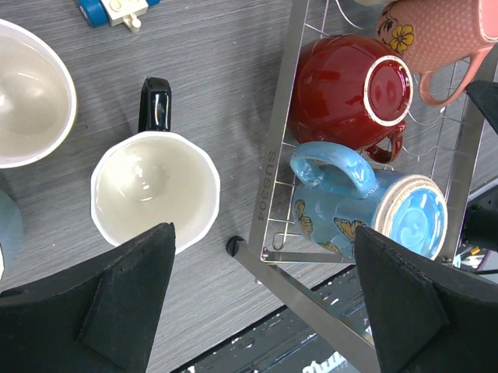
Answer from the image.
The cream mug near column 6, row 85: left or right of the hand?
left
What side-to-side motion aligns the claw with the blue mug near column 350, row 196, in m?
right by 0.068 m
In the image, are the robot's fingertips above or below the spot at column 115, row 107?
below
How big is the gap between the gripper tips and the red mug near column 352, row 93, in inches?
6.4 in
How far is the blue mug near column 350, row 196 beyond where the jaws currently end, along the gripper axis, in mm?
87 mm
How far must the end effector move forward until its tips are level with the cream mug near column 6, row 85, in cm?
14.2 cm
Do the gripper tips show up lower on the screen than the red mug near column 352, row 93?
yes
